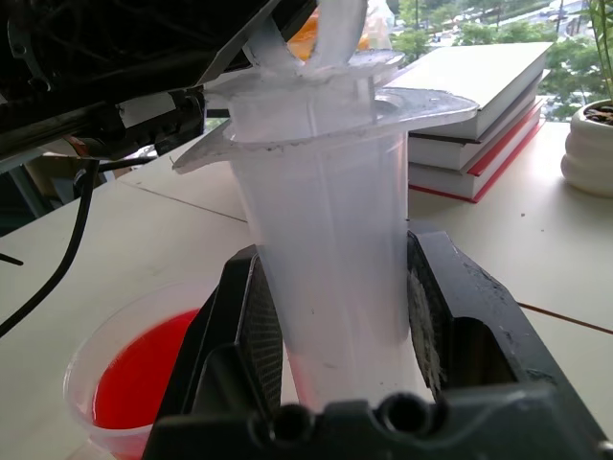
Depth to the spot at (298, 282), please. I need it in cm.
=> 8.0
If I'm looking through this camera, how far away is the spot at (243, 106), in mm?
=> 69
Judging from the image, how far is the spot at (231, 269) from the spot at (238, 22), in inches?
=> 1.9
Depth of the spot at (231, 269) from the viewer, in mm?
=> 81
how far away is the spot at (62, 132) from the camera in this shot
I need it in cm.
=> 9.9
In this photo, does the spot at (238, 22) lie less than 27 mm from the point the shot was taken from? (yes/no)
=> no
